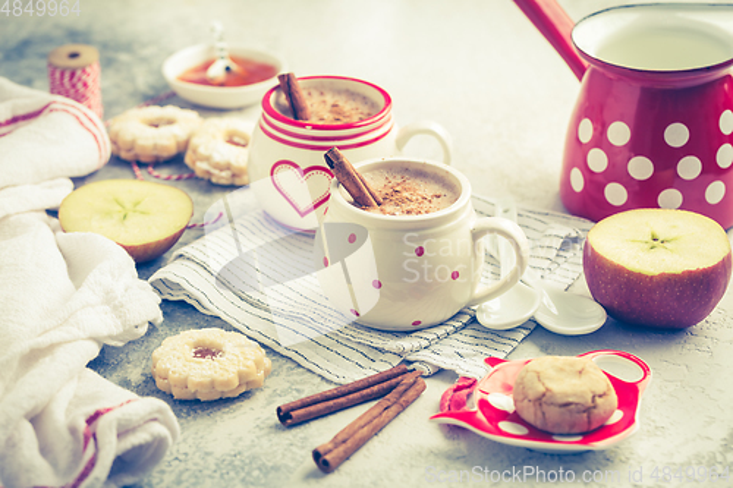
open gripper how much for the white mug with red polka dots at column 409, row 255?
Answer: 113 mm
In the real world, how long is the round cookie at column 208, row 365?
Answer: I make the round cookie at column 208, row 365 about 60 mm.
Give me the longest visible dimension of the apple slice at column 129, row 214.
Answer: 80 mm end to end.
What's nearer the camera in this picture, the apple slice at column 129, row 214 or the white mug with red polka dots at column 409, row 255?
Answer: Should be the white mug with red polka dots.
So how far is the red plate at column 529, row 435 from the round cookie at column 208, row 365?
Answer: About 165 mm.
